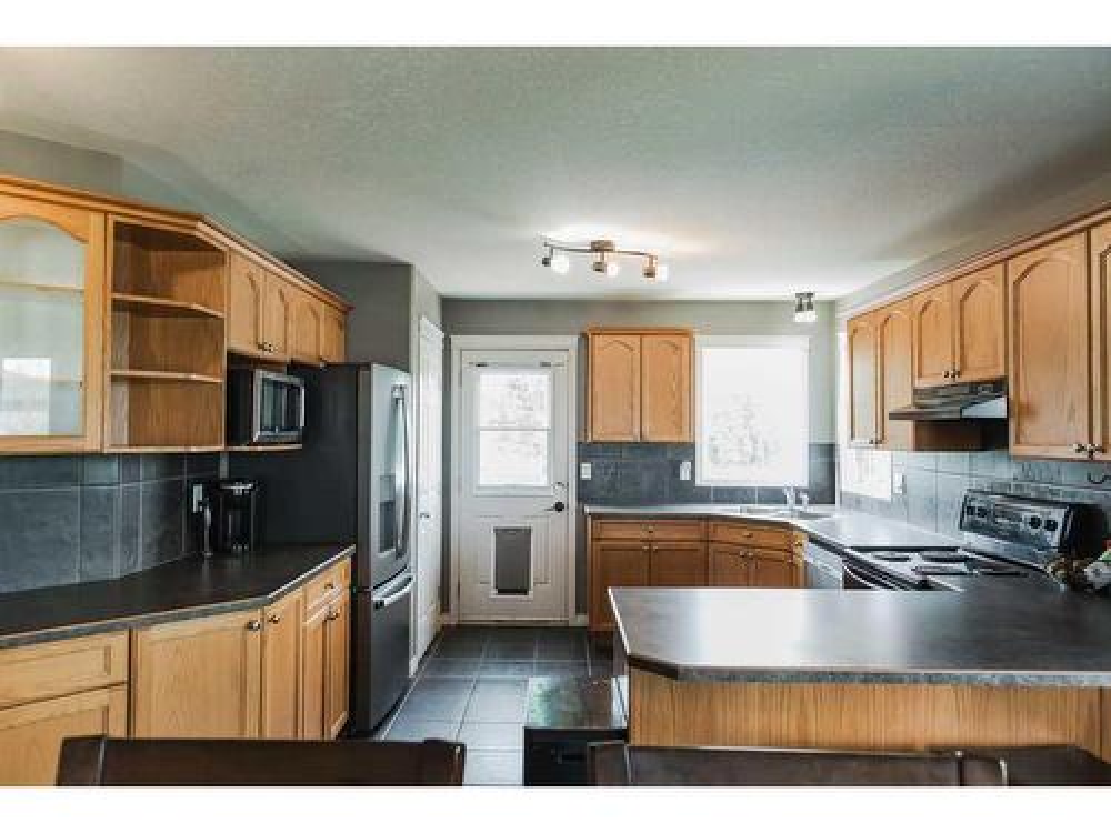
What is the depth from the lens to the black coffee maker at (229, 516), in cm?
282.8
